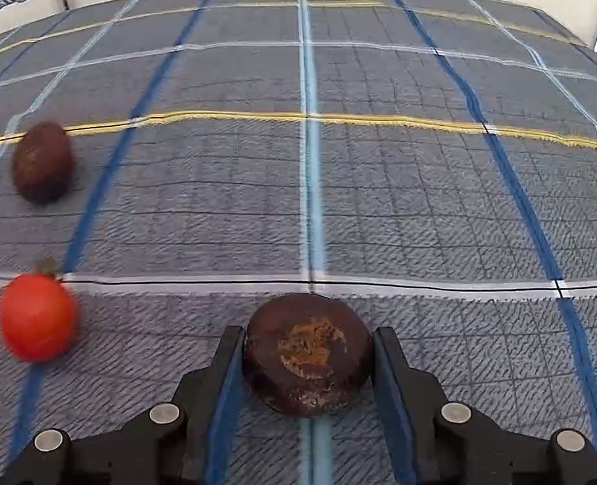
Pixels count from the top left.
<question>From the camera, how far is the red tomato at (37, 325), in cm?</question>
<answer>Around 10.9 centimeters.</answer>
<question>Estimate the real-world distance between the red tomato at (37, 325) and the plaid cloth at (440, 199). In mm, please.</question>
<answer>Roughly 170 millimeters in a straight line.</answer>
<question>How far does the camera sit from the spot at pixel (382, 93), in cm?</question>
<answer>It's 22.9 centimeters away.</answer>
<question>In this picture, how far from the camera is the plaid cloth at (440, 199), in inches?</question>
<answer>Its depth is about 6.7 inches.</answer>
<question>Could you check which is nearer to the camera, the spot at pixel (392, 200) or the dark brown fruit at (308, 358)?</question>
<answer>I'd say the dark brown fruit at (308, 358).</answer>
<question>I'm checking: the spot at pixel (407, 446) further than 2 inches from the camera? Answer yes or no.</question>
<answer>Yes</answer>
